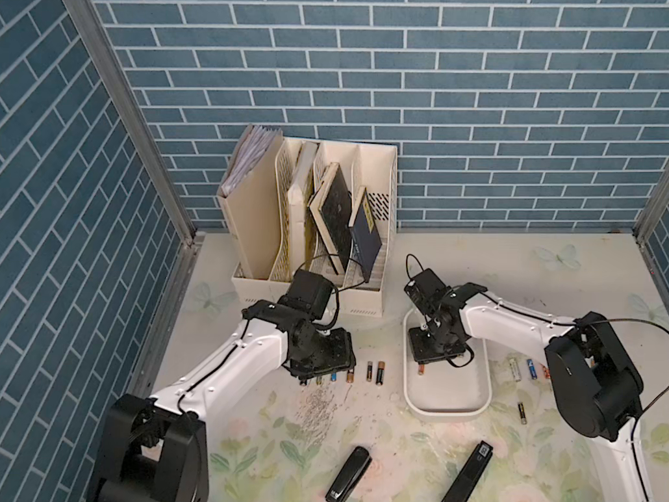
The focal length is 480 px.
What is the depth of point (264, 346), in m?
0.578
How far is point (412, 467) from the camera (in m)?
0.859
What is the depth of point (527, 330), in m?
0.627
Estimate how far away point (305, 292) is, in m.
0.709
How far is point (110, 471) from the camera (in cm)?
44.9
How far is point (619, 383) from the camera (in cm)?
58.0
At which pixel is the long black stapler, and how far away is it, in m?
(456, 495), 0.788 m
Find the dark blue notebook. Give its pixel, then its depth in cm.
(367, 245), 111.8 cm
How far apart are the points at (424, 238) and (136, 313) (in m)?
0.688
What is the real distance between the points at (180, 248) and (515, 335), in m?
0.970
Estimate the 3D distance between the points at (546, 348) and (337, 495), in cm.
45.5
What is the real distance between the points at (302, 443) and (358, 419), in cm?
11.1
